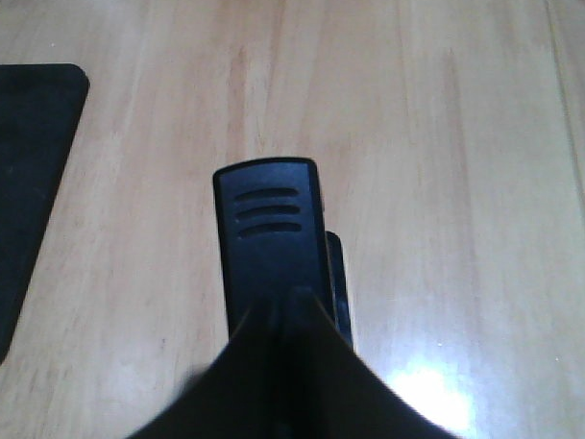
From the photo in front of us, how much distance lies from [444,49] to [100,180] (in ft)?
0.628

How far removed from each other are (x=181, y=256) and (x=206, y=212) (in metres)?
0.024

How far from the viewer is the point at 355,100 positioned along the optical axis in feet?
0.798

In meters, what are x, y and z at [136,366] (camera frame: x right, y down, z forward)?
(-0.067, 0.064, 0.209)

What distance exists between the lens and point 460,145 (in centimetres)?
22.6

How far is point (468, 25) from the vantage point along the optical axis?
9.86 inches

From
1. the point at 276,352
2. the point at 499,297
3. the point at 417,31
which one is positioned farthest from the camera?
the point at 417,31

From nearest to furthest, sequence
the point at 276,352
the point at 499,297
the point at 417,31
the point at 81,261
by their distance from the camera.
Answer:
1. the point at 276,352
2. the point at 499,297
3. the point at 81,261
4. the point at 417,31

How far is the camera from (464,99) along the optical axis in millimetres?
234

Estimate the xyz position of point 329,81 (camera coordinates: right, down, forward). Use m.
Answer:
(0.020, -0.073, 0.250)

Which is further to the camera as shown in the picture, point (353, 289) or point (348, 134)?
point (348, 134)

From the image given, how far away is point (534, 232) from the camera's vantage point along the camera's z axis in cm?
20.8

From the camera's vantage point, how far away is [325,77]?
251mm

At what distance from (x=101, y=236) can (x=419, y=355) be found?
0.517ft

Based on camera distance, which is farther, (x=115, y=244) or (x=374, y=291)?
(x=115, y=244)

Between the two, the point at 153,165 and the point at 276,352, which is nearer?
the point at 276,352

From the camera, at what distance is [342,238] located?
8.61 inches

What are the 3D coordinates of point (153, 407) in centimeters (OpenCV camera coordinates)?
(-5.8, 7.8, 20.1)

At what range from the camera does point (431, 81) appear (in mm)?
241

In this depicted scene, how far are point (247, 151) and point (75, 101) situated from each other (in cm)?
10.5

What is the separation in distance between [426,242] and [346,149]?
2.35 inches

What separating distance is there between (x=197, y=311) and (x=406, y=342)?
0.299ft

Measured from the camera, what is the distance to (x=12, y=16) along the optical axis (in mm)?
312
